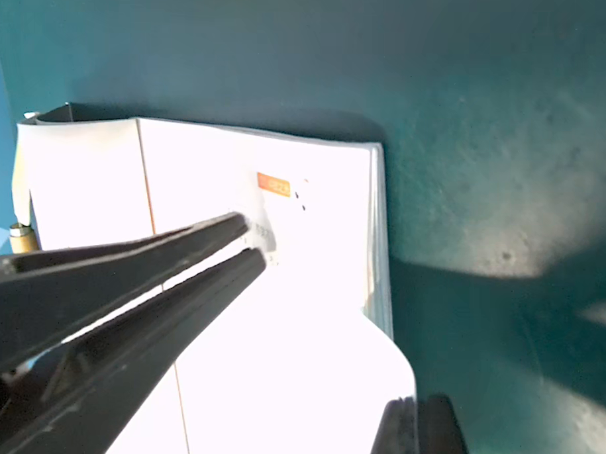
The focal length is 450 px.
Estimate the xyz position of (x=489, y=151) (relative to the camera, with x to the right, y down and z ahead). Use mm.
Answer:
(42, -16, 92)

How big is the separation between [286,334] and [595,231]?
11.9 centimetres

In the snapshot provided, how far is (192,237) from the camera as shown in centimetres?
15.7

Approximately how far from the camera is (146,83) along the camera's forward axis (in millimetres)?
239

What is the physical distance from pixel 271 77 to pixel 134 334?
0.084m

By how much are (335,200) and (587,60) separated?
3.05 inches

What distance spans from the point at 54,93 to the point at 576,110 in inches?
16.04

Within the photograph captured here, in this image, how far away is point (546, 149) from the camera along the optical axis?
81mm

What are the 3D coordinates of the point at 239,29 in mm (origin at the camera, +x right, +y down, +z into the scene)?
(-21, -66, 162)

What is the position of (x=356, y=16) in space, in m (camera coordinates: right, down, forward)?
(0.015, -0.053, 0.115)

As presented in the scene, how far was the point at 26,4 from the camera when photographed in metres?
0.412

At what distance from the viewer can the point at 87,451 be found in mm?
138

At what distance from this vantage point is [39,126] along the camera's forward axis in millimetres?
248

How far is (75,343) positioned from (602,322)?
0.140 meters

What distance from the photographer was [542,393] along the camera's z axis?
0.095 m

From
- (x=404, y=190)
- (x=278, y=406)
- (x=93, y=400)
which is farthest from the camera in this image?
(x=278, y=406)

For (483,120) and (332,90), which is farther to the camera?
(332,90)

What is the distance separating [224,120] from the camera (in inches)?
7.27

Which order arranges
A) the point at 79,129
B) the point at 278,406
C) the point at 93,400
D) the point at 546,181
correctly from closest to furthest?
1. the point at 546,181
2. the point at 93,400
3. the point at 278,406
4. the point at 79,129

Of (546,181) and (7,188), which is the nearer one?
(546,181)

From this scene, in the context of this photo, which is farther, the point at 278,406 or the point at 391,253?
the point at 278,406

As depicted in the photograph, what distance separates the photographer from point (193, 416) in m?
0.271

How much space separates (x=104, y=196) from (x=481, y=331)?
0.684 ft
